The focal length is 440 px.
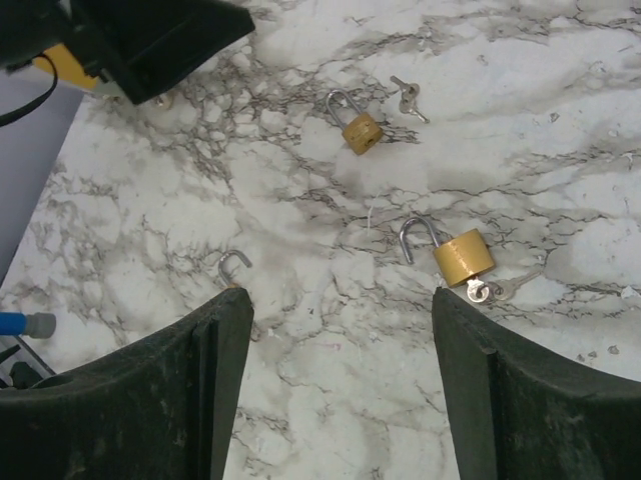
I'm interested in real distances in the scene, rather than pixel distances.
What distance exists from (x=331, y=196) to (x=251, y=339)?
0.489ft

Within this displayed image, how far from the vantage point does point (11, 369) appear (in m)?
0.586

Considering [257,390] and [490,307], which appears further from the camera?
[257,390]

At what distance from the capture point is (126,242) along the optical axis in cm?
53.5

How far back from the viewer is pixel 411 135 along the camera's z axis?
36.3 centimetres

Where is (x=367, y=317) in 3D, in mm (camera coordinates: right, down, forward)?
(38, 62, 347)

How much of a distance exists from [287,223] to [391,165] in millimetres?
112

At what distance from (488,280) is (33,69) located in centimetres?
46.7

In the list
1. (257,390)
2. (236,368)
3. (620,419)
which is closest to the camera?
(620,419)

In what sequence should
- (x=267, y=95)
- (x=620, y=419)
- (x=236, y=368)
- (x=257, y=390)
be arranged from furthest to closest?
(x=267, y=95) → (x=257, y=390) → (x=236, y=368) → (x=620, y=419)

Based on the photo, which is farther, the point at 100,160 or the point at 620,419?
the point at 100,160

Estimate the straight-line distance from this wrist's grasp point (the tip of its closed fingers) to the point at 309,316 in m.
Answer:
0.232

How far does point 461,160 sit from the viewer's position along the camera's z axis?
1.098ft

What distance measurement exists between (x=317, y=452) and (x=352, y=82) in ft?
1.069

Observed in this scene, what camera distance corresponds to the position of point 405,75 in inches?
14.96

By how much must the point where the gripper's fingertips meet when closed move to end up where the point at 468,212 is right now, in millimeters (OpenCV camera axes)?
(105, -41, 173)

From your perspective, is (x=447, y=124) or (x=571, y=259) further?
(x=447, y=124)

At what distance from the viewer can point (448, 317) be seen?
11.7 cm

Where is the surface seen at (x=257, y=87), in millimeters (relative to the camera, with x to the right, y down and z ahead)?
(-67, -165, 476)

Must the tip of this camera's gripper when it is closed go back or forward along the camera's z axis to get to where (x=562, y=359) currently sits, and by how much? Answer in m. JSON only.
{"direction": "back", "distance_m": 0.068}

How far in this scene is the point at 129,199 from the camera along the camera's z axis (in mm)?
551

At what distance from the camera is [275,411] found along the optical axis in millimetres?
373

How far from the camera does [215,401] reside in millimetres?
115

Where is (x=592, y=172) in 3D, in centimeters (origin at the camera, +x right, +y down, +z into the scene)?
(18.6, -4.6, 28.2)

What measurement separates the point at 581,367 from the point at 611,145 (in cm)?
26.6

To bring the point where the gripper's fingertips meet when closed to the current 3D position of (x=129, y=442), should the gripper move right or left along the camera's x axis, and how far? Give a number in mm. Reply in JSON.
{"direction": "left", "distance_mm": 38}

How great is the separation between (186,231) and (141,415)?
42.3 cm
